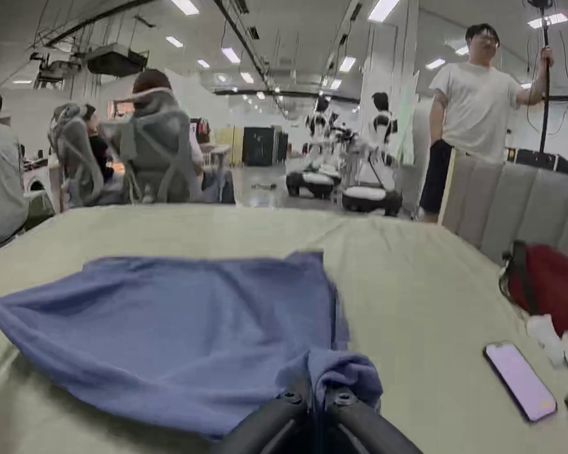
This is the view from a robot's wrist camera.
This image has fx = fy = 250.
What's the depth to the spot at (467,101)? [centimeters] It's about 106.4 cm away.
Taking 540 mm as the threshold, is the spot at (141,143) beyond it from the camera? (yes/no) Yes
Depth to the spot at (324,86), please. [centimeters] It's roughly 653.8 cm from the lens.
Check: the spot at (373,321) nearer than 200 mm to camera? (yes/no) No
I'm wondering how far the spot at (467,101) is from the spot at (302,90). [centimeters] ~671.1 cm
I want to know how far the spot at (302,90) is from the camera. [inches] About 270.9 in.
